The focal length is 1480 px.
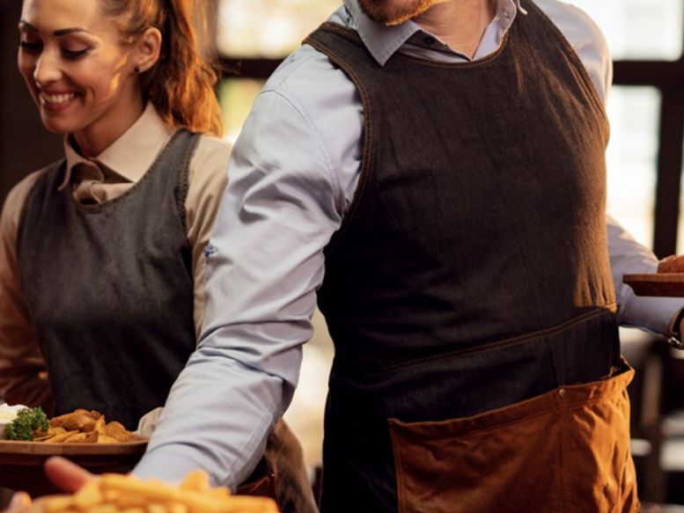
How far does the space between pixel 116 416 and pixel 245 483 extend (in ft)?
0.90

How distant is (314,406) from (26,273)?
17.9 feet

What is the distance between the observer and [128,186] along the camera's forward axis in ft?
8.03

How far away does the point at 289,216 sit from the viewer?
6.11 feet

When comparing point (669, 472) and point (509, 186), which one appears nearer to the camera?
point (509, 186)

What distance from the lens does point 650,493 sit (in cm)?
498

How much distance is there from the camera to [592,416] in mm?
2048

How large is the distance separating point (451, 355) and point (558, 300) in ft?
0.60

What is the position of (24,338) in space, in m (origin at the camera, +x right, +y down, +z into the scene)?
(-0.57, 0.15, 2.62)

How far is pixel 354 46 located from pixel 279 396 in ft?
1.70

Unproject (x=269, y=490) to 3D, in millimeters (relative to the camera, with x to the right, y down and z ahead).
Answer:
(-110, 354, 2248)

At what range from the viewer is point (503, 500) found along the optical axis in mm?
1956

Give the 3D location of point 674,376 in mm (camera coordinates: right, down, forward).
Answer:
(1626, 585, 7451)

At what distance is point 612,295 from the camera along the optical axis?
2.17 m

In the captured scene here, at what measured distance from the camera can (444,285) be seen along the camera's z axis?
6.40 feet

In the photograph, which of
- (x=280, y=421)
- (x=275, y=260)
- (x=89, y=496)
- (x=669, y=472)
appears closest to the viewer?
(x=89, y=496)

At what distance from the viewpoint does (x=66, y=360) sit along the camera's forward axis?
2.37 meters

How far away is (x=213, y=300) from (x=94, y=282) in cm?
58

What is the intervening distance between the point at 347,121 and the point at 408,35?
176mm

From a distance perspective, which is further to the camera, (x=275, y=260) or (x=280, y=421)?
(x=280, y=421)

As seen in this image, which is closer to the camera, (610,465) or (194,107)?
(610,465)

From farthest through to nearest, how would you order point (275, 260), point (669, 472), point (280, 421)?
point (669, 472) > point (280, 421) > point (275, 260)

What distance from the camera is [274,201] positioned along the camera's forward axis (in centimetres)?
188
